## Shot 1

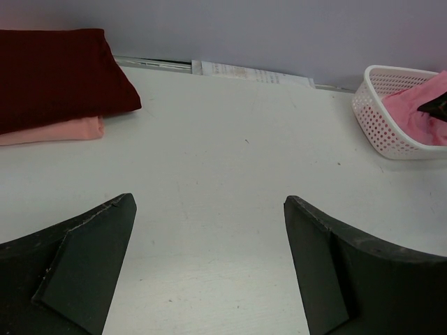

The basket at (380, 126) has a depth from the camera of 59.4 centimeters.
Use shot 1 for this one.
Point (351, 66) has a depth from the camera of 70.4 centimeters.
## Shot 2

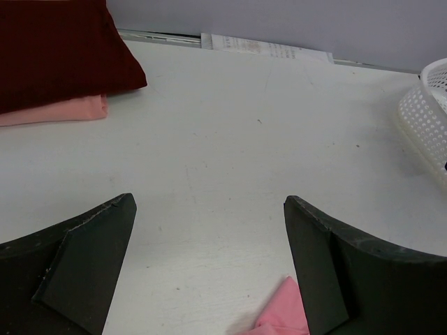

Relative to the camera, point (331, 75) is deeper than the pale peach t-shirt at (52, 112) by 21.8 centimeters.
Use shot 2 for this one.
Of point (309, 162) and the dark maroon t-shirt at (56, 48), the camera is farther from point (309, 162).
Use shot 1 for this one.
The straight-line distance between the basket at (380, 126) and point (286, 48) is 27.4 centimeters.
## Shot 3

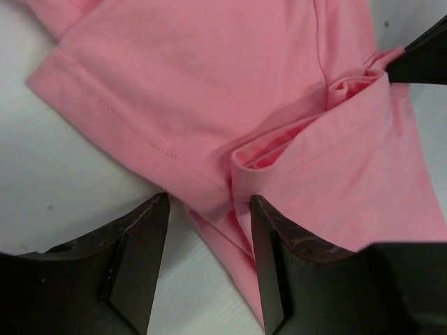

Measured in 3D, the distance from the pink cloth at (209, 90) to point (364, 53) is 14.5 centimeters.
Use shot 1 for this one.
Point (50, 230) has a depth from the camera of 9.4 centimeters.
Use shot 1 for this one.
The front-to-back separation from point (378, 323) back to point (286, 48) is 55.8 centimeters.
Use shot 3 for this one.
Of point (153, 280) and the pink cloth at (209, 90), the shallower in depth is point (153, 280).
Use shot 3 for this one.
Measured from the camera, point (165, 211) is 14.1 centimeters away.
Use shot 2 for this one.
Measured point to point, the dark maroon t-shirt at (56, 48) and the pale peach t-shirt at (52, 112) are 9.4 centimeters apart.
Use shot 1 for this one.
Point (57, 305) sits 8.2 centimeters from the camera.
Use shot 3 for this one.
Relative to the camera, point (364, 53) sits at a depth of 21.3 centimeters.
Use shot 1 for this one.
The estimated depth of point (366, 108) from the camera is 62.0 centimeters.
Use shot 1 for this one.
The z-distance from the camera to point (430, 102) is 63.0 centimeters.
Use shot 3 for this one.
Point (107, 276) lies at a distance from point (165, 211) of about 7.1 centimeters.
